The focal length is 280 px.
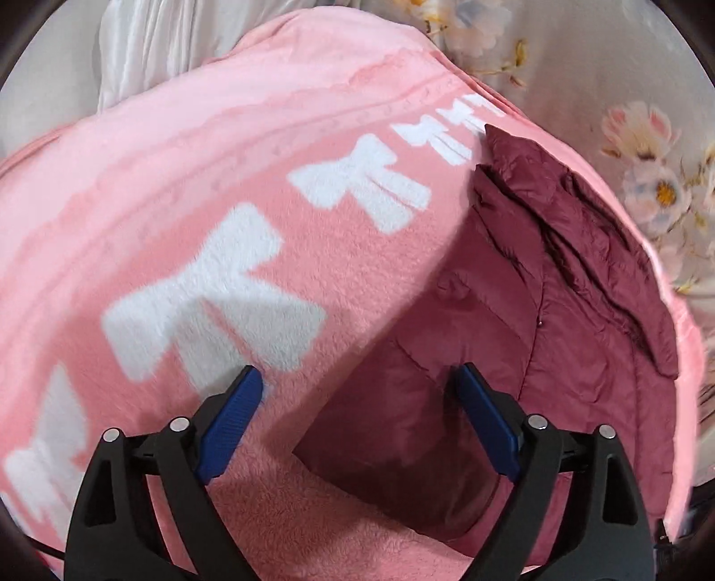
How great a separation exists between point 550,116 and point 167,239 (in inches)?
28.04

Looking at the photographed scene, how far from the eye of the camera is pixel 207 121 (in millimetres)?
200

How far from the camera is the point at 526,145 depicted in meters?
0.341

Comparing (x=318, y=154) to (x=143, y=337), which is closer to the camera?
(x=143, y=337)

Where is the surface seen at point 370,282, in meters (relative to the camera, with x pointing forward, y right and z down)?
(0.154, 0.008, -0.005)

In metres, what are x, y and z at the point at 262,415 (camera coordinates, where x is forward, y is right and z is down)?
(0.104, -0.040, 0.053)

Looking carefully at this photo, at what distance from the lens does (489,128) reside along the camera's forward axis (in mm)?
321

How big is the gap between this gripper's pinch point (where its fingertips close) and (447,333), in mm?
47

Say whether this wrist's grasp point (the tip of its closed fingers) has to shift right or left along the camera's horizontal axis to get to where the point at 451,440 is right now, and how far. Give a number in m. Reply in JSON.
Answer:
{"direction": "right", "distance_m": 0.040}

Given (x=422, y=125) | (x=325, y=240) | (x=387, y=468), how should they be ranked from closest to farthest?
(x=387, y=468) → (x=325, y=240) → (x=422, y=125)

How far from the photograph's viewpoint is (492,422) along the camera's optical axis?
77 mm

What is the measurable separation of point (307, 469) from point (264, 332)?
0.066m

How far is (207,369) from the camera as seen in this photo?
0.107 m

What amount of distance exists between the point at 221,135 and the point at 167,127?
7.0 centimetres

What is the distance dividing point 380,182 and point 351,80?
0.869 ft

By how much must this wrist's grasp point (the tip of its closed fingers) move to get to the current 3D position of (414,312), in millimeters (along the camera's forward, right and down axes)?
(3, 29, -24)

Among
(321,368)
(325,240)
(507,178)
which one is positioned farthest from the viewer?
(507,178)

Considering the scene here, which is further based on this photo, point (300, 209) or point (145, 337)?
point (300, 209)

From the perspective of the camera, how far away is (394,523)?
91 mm

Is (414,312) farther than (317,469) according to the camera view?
Yes

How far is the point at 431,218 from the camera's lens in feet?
0.652

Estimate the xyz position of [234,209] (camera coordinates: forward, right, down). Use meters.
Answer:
(0.155, -0.077, -0.051)

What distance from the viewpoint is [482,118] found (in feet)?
1.248

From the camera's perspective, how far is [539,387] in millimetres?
128

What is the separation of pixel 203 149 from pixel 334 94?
0.673ft

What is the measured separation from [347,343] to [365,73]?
41.5cm

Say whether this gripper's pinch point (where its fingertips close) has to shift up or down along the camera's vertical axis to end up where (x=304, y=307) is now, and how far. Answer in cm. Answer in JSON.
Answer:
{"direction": "up", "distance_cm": 2.7}
